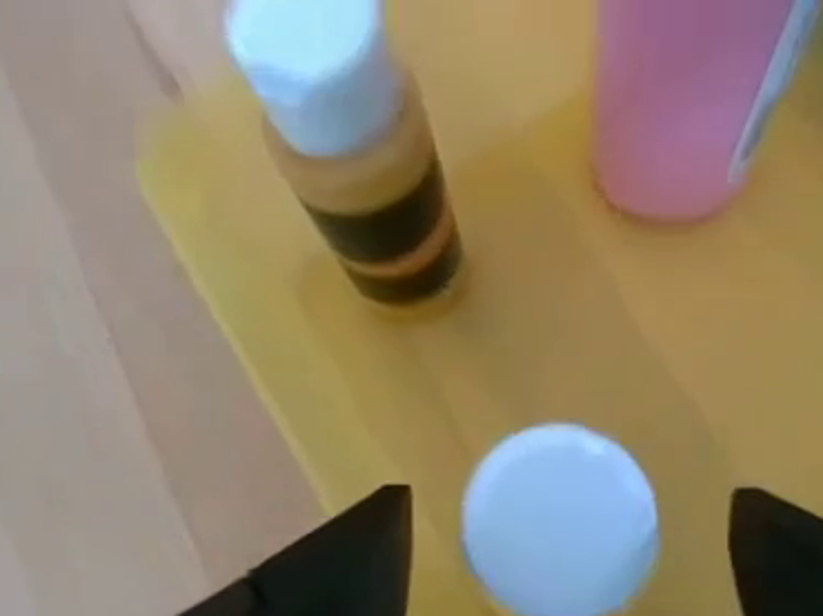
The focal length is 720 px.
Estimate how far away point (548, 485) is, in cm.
9.8
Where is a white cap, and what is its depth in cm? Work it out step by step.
Pixel: (308, 47)
Opposite edges: (248, 78), (399, 78)
Apparent span = 399 - 248 = 151 px
Actual span ≈ 2.6 cm
Distance from the camera = focal length * actual span / apparent span = 720 * 2.6 / 151 = 12.4 cm
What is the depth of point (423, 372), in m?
0.209
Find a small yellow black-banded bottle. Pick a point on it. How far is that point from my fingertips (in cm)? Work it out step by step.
Where the fingertips would meet: at (580, 518), depth ≈ 10.9 cm
Small yellow black-banded bottle: at (348, 125), depth ≈ 13.2 cm
Ahead = object depth - fingertip depth = 13.2 - 10.9 = 2.3 cm
Right of the fingertips ≈ -4.0 cm
Down from the fingertips ≈ -6.8 cm
Distance = sqrt(ahead^2 + right^2 + down^2) = sqrt(2.3^2 + (-4.0)^2 + (-6.8)^2) = 8.2 cm
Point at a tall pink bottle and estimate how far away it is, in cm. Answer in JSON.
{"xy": [699, 56], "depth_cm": 15.0}
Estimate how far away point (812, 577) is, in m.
0.082
